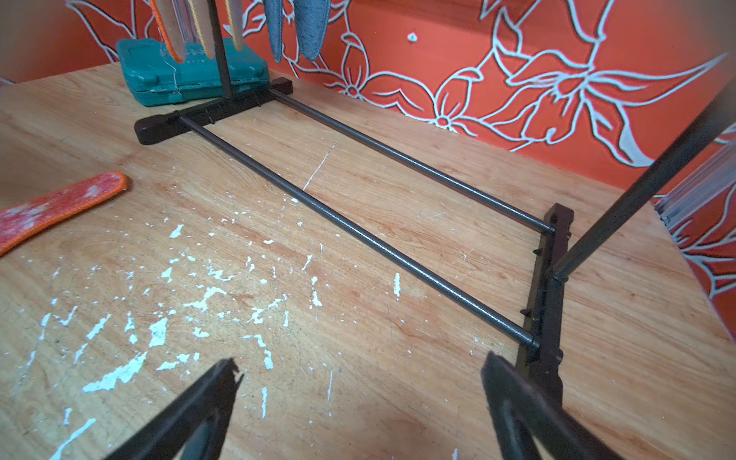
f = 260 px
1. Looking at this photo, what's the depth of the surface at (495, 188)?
44.4 centimeters.
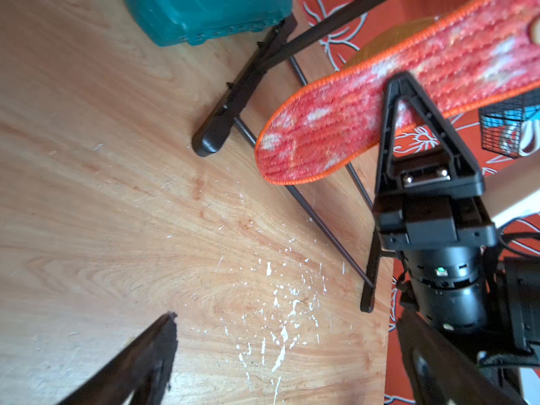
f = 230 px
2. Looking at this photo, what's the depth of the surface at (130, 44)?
23.6 centimeters.
